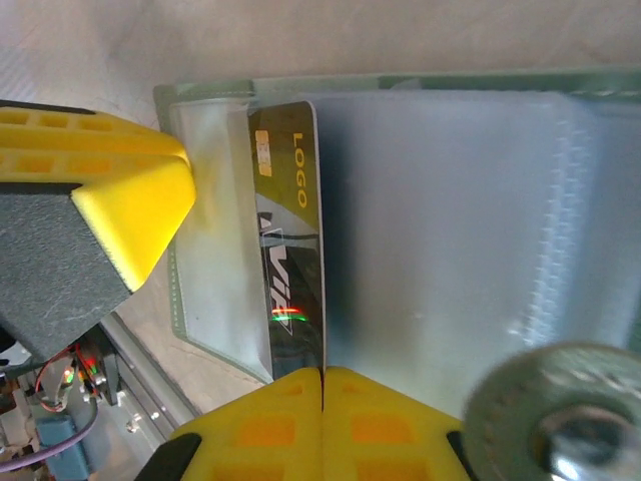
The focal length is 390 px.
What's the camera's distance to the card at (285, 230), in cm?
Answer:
9.8 cm
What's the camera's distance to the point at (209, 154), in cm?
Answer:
13.3 cm
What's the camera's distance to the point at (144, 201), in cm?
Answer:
11.1 cm
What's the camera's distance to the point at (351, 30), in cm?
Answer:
8.4 cm
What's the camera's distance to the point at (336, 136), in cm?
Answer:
8.8 cm
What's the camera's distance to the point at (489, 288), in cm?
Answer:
7.2 cm
